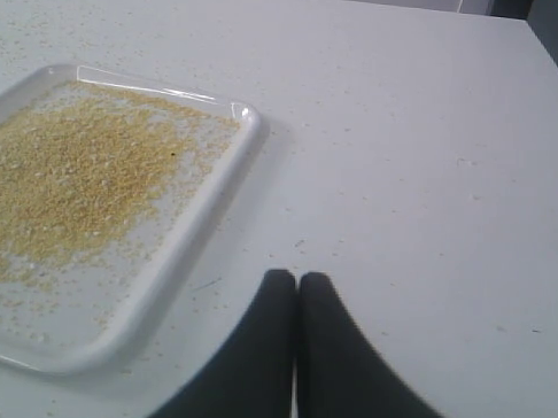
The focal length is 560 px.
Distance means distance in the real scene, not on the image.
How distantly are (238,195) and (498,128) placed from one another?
0.778 ft

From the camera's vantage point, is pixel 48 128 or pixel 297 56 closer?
pixel 48 128

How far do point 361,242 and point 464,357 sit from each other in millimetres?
92

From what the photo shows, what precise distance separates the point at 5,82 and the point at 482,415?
0.428m

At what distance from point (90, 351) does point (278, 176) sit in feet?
0.567

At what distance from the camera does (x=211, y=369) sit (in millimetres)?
81

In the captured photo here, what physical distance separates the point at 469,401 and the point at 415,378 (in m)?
0.027

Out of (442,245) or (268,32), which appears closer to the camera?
(442,245)

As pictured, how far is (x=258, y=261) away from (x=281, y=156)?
0.107m

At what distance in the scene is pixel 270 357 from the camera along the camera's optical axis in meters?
0.085

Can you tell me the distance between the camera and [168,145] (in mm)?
420

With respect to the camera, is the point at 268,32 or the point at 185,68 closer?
the point at 185,68

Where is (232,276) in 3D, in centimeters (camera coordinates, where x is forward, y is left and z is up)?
(33.1, 2.7, -3.8)

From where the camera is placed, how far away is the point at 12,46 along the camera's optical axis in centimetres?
52.0

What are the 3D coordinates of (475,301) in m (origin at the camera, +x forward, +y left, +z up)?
(0.327, -0.113, -0.053)

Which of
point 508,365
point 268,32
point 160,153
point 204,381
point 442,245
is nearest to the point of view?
point 204,381

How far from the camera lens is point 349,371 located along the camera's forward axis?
0.081 meters

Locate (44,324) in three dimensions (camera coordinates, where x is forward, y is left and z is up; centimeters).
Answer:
(29.9, 11.9, -5.8)

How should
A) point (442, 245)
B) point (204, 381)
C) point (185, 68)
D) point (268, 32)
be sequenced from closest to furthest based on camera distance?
point (204, 381) → point (442, 245) → point (185, 68) → point (268, 32)

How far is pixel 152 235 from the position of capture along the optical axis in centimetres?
34.9

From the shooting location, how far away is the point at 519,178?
0.418 m

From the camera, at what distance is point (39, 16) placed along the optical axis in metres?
0.571

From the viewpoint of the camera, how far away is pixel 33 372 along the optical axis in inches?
11.05
